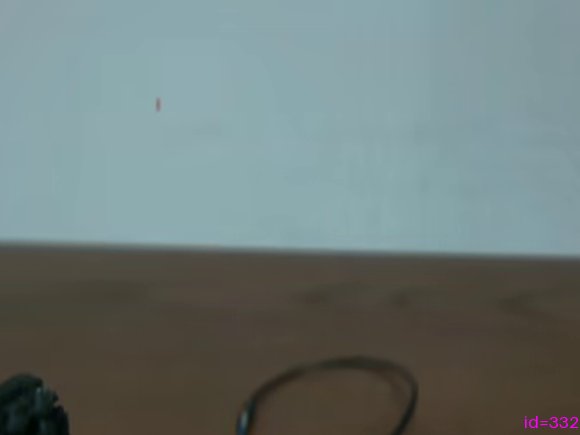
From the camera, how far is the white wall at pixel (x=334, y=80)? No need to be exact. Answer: ~589mm
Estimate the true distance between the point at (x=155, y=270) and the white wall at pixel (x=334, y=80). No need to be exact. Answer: ~276mm
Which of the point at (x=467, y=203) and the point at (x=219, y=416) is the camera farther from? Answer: the point at (x=467, y=203)
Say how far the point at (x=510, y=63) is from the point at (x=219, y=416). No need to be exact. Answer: ~431mm
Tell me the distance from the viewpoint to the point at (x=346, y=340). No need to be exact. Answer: ~514mm
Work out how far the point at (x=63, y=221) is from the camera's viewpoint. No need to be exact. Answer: ~681mm
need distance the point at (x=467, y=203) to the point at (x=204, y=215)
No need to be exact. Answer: ~296mm
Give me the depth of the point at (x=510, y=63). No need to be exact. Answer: ~566mm
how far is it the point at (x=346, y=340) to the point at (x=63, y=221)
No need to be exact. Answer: ~367mm
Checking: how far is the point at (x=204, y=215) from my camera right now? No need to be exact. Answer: ~663mm
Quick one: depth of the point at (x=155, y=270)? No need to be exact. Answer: ~630mm
